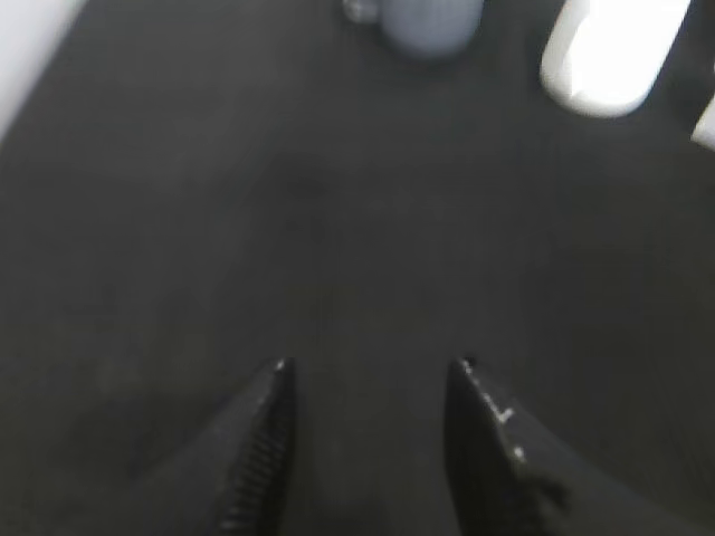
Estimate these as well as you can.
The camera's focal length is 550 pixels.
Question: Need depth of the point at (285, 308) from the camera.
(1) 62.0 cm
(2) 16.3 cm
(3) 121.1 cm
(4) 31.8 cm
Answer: (4) 31.8 cm

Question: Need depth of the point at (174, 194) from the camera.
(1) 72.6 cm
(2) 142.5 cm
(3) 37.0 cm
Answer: (3) 37.0 cm

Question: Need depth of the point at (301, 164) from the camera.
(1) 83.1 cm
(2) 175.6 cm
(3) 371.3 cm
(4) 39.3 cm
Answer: (4) 39.3 cm

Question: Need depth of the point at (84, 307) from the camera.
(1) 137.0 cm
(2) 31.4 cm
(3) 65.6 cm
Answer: (2) 31.4 cm

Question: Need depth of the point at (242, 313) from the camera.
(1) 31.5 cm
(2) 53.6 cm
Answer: (1) 31.5 cm

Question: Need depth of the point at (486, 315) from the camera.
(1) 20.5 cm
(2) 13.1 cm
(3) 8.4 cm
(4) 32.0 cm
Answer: (4) 32.0 cm

